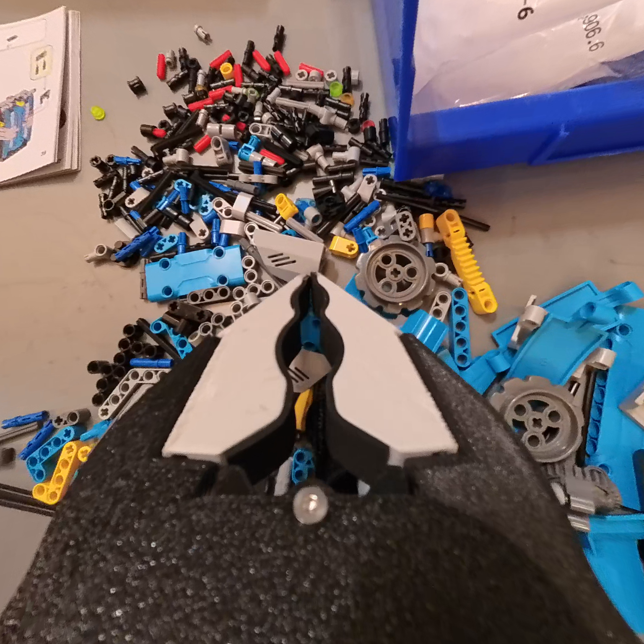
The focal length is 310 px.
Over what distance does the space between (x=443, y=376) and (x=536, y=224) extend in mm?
134

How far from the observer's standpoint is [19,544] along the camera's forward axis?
0.167 meters

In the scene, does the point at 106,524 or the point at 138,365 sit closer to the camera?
the point at 106,524

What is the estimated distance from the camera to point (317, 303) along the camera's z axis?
12.5 cm

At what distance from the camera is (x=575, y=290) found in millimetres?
152

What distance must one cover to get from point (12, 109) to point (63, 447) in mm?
224

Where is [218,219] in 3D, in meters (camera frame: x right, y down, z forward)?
(-0.061, -0.060, 0.176)

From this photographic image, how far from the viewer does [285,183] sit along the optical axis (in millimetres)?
176

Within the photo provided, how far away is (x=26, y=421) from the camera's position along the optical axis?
170 mm

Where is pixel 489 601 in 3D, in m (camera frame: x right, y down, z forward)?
(0.022, 0.038, 0.044)

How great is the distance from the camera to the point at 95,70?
199mm

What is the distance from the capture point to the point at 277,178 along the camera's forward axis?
169mm

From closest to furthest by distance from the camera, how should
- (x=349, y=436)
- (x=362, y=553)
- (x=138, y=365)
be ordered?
(x=362, y=553) → (x=349, y=436) → (x=138, y=365)

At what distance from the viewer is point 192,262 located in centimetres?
17.0

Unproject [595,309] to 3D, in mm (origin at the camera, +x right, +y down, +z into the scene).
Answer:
(108, -5, 125)

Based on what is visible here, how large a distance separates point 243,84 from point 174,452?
21.3 centimetres

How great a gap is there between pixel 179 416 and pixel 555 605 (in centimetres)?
7.1

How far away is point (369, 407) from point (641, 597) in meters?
0.170

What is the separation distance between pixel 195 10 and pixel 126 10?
5.2 centimetres

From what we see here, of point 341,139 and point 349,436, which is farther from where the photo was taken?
point 341,139

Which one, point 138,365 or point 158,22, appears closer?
point 138,365

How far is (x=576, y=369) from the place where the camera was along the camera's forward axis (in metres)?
0.147

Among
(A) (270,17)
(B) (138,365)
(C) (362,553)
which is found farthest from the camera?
(A) (270,17)
